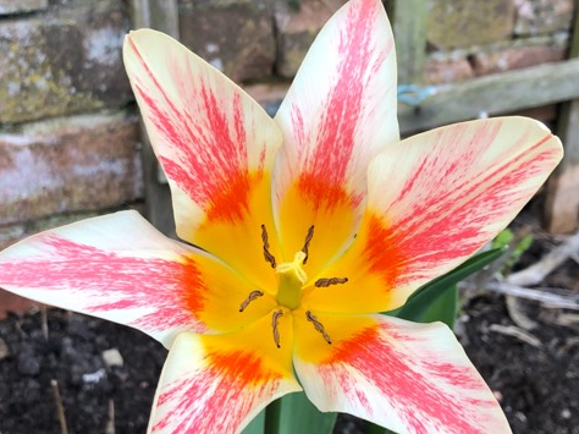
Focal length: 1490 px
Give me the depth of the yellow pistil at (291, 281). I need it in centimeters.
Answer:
About 35.1 centimeters.
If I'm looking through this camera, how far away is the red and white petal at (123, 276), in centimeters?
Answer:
About 32.2 centimeters.
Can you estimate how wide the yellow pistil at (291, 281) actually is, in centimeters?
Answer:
About 0.6 centimeters.
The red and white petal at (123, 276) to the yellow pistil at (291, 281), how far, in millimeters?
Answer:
About 46 millimeters.
